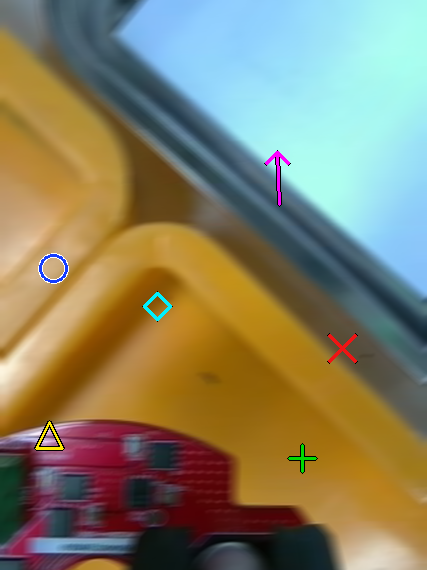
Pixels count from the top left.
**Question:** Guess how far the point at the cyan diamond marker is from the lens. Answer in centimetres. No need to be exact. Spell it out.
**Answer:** Twenty-four centimetres

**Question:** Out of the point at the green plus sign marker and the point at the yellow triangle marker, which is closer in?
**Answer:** The point at the yellow triangle marker

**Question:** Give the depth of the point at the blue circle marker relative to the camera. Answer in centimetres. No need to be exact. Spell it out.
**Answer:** Seventeen centimetres

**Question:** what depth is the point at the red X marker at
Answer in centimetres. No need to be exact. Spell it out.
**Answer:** Twenty-four centimetres

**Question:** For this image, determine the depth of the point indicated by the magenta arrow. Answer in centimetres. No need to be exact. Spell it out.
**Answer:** Twenty-three centimetres

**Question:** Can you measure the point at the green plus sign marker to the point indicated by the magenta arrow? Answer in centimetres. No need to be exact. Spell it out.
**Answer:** Fourteen centimetres

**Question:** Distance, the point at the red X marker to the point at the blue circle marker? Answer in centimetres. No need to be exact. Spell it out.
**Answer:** Fourteen centimetres

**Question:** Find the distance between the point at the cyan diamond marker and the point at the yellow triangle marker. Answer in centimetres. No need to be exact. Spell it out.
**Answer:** Thirteen centimetres

